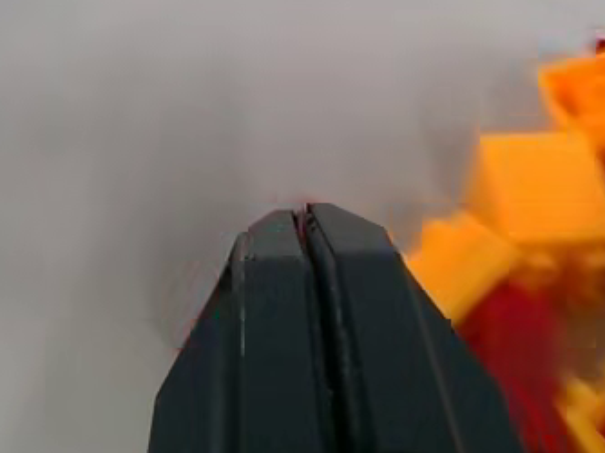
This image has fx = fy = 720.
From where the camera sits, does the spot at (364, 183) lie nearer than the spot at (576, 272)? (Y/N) N.
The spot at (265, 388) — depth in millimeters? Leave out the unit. 62
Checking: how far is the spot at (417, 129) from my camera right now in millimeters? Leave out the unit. 211
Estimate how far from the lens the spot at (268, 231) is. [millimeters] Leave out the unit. 84
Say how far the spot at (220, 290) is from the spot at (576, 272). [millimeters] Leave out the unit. 108
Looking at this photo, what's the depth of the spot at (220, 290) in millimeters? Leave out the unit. 80
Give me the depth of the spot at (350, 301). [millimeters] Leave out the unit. 69
